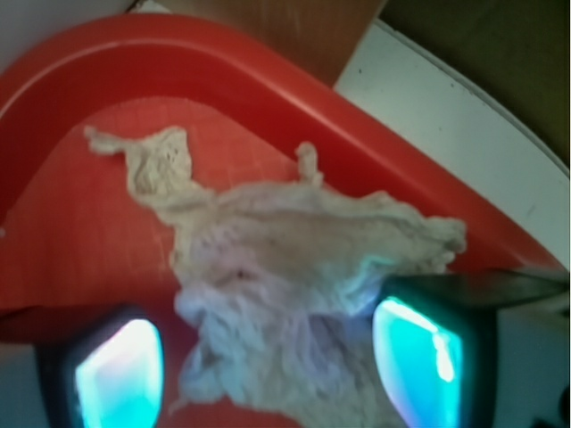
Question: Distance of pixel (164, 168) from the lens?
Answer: 8.4 cm from the camera.

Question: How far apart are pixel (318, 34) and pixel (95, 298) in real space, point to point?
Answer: Roughly 9.1 cm.

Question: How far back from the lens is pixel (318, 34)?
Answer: The camera is 6.9 cm from pixel (318, 34).

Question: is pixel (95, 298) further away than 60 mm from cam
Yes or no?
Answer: Yes.

